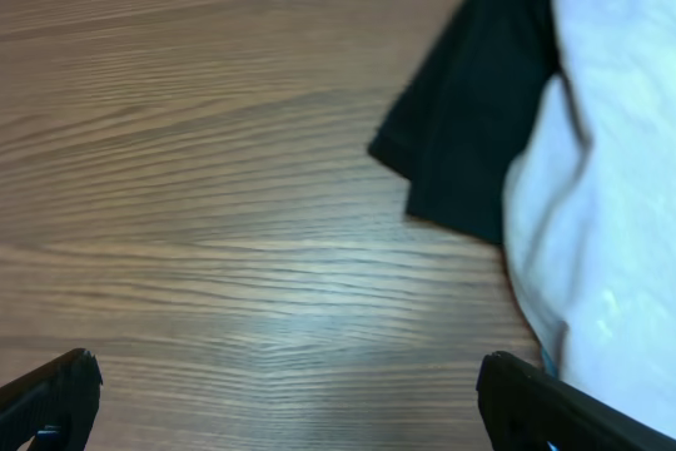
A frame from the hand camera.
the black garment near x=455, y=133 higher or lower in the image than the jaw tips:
Higher.
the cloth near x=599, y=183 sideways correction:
0.16 metres right.
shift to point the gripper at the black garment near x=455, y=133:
0.11 metres right, 0.01 metres up.
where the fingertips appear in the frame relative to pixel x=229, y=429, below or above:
Above.
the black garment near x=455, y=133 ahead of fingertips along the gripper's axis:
0.21 metres.
